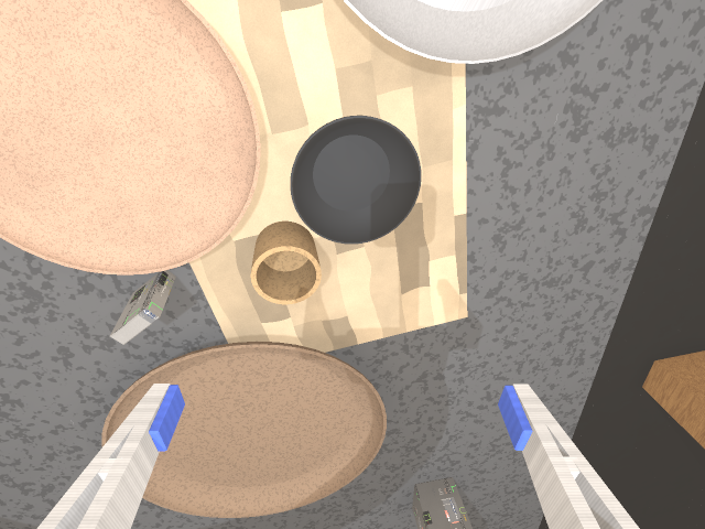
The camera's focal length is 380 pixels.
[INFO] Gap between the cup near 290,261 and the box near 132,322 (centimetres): 6.1 cm
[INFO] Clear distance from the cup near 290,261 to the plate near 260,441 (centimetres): 5.2 cm
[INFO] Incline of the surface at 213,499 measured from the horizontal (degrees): 33°
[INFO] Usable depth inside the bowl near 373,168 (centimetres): 2.1 cm
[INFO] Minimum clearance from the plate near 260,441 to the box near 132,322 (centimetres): 4.4 cm
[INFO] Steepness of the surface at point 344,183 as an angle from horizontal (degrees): 0°
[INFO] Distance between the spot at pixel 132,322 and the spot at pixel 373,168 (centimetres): 18.7 cm
